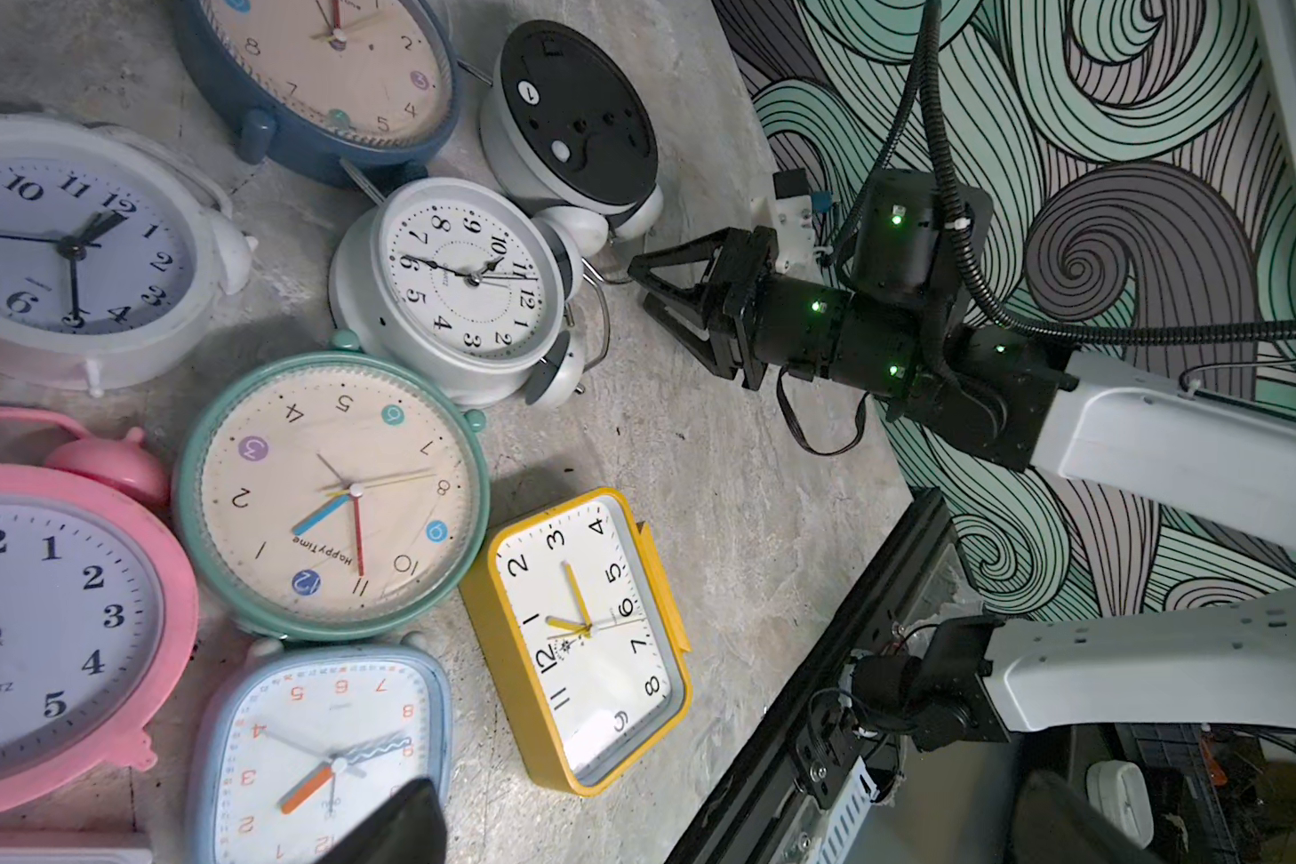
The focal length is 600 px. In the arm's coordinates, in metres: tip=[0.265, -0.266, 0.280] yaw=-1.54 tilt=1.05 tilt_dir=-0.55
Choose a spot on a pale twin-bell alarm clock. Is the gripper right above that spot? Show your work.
Pale twin-bell alarm clock: pixel (64, 263)
Going straight down, the gripper lands at: (343, 721)
Error right in the picture: about -0.124 m
Error up in the picture: about 0.157 m
Picture right, in the arm's axes = (cos(yaw), sin(yaw)) = (cos(-1.54), sin(-1.54)) = (0.031, -1.000)
Picture up, in the arm's axes = (-sin(yaw), cos(yaw)) = (1.000, 0.031)
Move = error right * picture right + error up * picture up = -0.124 * (0.031, -1.000) + 0.157 * (1.000, 0.031) = (0.153, 0.129) m
Goal = tip + move = (0.265, -0.266) + (0.153, 0.129) = (0.418, -0.137) m
Distance to move = sqrt(0.153^2 + 0.129^2) = 0.200 m
Lined up (within 0.02 m)? 0.200 >= 0.02, so no
